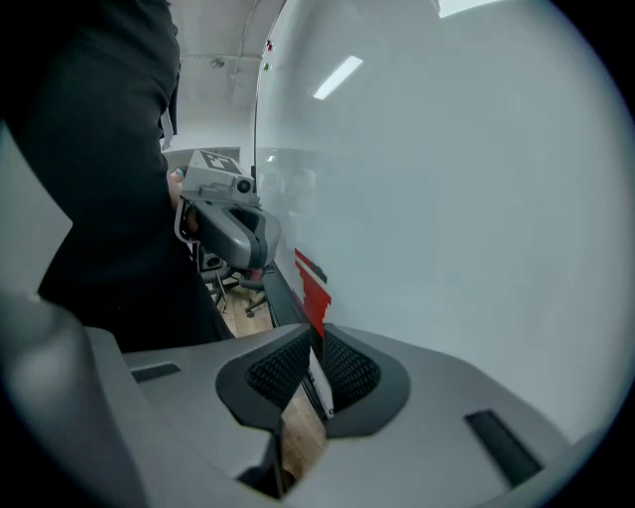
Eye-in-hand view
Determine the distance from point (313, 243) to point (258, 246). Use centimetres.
9.3 centimetres
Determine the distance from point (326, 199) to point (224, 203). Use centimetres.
11.3 centimetres
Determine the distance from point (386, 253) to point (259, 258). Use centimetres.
9.2 centimetres
